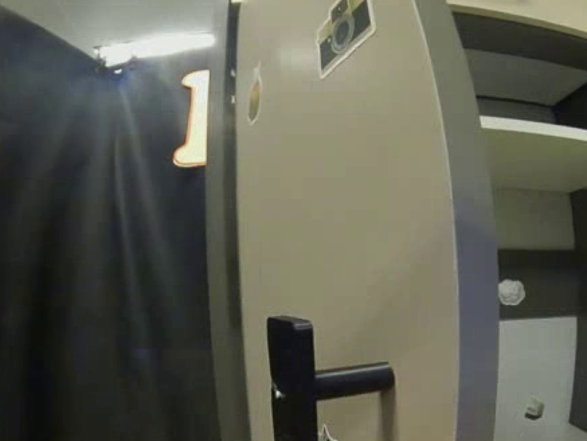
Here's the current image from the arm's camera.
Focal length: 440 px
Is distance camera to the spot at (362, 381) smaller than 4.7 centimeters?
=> no
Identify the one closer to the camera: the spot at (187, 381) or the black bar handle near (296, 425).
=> the black bar handle near (296, 425)
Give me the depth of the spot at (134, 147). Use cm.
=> 102.8 centimeters
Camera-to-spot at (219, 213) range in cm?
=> 31.9 centimeters
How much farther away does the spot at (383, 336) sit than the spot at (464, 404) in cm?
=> 3.6 centimeters
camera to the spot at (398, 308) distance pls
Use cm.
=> 11.9 centimeters
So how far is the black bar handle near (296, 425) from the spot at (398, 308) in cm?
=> 4.8 centimeters
